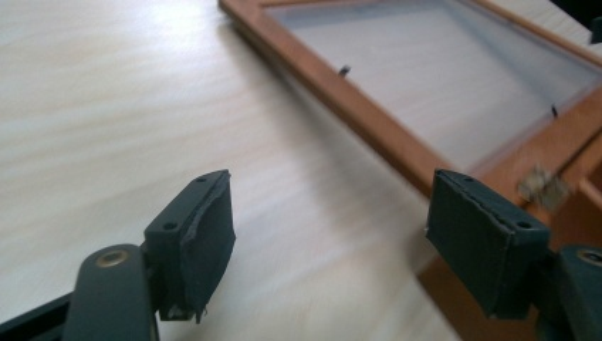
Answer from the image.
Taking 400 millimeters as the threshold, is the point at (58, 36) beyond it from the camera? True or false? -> false
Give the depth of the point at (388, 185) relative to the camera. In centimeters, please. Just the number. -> 16.7
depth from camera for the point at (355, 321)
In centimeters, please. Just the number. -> 12.4
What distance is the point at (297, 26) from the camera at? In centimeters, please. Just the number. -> 22.1
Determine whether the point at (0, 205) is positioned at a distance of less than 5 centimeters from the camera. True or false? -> false
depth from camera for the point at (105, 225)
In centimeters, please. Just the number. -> 11.6
